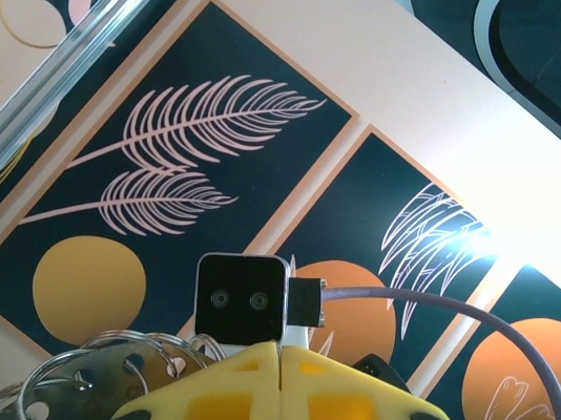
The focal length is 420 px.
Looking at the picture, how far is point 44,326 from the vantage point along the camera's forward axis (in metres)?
0.644

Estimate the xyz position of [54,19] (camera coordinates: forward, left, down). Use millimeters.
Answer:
(589, 326, -275)

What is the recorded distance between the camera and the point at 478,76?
727 mm

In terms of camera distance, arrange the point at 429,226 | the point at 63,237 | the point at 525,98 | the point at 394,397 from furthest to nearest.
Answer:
the point at 525,98 > the point at 429,226 > the point at 63,237 > the point at 394,397

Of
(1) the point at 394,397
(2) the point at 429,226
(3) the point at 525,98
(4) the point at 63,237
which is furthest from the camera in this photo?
(3) the point at 525,98

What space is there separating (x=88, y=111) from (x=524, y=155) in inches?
29.21

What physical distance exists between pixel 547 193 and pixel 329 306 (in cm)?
43.0

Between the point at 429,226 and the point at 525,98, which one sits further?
the point at 525,98

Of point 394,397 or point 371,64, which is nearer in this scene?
point 394,397

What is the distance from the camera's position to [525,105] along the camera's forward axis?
7.288 feet

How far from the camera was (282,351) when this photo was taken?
0.280 feet

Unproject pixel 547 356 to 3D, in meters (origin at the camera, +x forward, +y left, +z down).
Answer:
(0.716, -0.460, 0.252)

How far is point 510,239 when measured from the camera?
0.719 m

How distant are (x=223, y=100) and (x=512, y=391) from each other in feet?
2.277

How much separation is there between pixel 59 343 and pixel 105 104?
39.1cm

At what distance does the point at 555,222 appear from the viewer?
0.728 meters

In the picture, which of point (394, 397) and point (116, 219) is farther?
point (116, 219)

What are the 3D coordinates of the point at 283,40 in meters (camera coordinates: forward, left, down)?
(0.702, -0.004, -0.286)

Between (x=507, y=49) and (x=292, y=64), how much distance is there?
2004 millimetres

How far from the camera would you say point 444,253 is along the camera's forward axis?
2.325 ft

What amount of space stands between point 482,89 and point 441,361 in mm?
472

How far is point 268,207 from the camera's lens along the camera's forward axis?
687mm

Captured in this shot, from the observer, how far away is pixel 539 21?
2.206m
